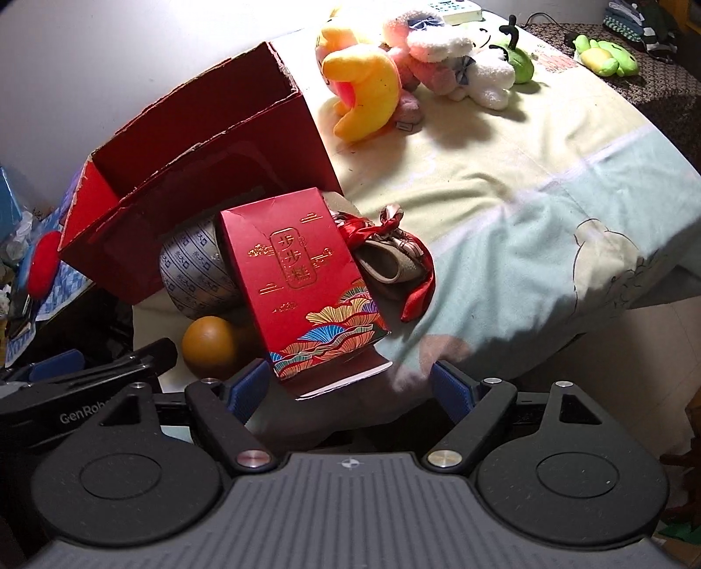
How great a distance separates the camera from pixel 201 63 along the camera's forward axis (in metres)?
0.582

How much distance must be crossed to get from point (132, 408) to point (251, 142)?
0.676ft

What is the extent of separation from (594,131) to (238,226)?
0.389 meters

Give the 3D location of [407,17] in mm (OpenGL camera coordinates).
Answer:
(60, 286, -260)

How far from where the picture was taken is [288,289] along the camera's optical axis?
7.45 inches

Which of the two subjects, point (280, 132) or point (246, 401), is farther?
point (280, 132)

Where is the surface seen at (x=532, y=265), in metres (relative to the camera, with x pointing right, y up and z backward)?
(0.139, 0.014, -0.223)

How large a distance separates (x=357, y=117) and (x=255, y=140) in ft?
0.437

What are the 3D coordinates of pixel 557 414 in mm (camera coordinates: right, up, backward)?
(51, -32, -65)

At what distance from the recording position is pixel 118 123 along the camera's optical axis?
0.609m

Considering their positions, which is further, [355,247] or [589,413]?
[355,247]

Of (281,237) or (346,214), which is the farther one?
(346,214)

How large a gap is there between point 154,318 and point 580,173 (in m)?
0.466

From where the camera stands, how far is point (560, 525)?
0.033 m

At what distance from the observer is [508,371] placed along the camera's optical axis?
226 millimetres

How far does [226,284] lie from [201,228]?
4.7 cm

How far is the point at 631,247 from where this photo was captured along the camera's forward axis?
202 millimetres

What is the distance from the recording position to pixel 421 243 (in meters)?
0.235

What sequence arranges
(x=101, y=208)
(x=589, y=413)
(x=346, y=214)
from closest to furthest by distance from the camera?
(x=589, y=413) < (x=346, y=214) < (x=101, y=208)

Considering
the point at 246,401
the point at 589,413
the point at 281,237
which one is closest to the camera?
the point at 589,413

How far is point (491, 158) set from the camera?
0.937 ft

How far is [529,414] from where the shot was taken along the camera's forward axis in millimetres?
77

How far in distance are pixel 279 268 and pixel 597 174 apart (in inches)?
12.11
